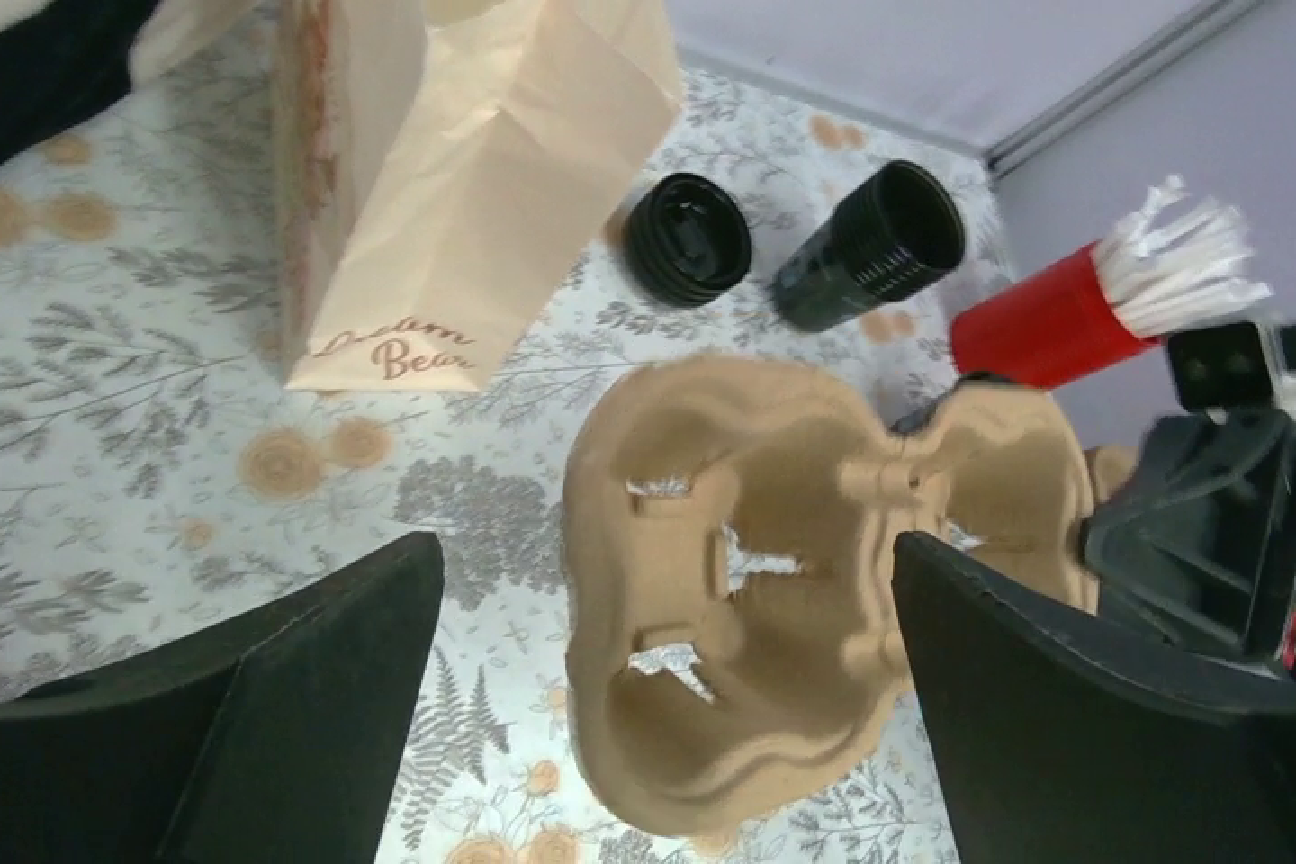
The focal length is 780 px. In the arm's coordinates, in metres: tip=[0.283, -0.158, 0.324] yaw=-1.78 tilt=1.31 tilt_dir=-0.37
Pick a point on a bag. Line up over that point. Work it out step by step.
Bag: pixel (474, 112)
Spot straight below the gripper: (354, 675)
Error right in the image ≈ -0.028 m, ignoring height (the point only appears right of the landing spot because of the viewpoint)
Error up in the image ≈ 0.174 m
Image right, in the arm's axes = (cos(yaw), sin(yaw)) = (cos(-1.78), sin(-1.78)) = (-0.208, -0.978)
Image up, in the arm's axes = (-sin(yaw), cos(yaw)) = (0.978, -0.208)
Move = error right · image right + error up · image up = -0.028 · (-0.208, -0.978) + 0.174 · (0.978, -0.208) = (0.176, -0.009) m
Target = tip + move = (0.283, -0.158) + (0.176, -0.009) = (0.459, -0.167) m
Distance to move = √(0.176² + (-0.009)²) = 0.176 m
Lined up before moving (within 0.02 m)? 0.176 ≥ 0.02, so no
